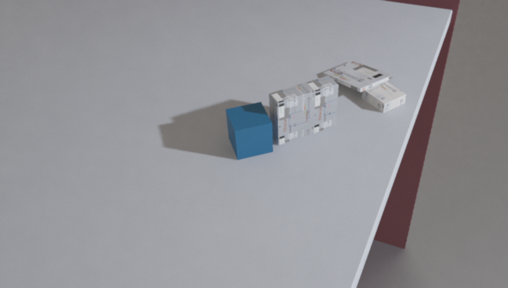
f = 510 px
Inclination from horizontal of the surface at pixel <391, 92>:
0°
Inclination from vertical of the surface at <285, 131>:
0°
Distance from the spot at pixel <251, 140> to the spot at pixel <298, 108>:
83 millimeters
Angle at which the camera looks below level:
40°
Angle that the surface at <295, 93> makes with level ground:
1°
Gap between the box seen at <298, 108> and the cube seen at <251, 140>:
8 millimeters
